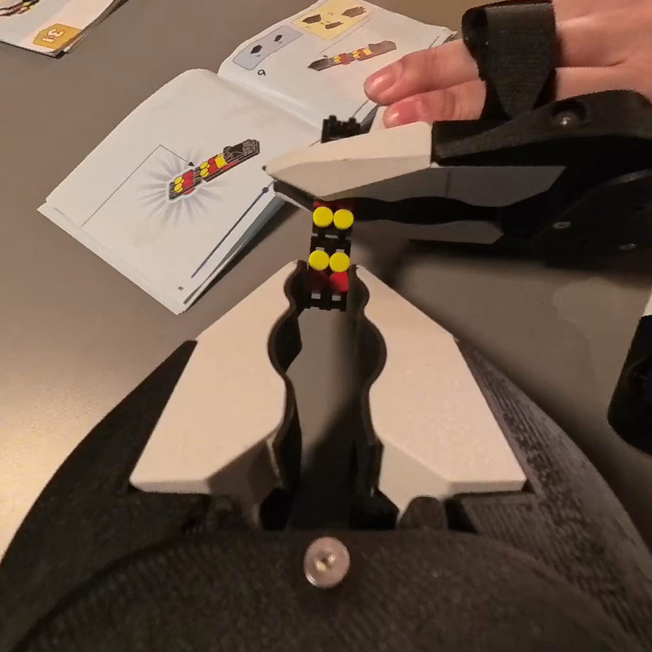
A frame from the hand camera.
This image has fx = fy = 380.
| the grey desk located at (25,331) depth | 7 inches. |
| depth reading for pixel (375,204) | 6 inches. |
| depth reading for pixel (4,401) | 6 inches. |
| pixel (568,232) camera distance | 6 inches. |
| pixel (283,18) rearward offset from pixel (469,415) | 7 inches. |
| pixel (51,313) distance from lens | 7 inches. |
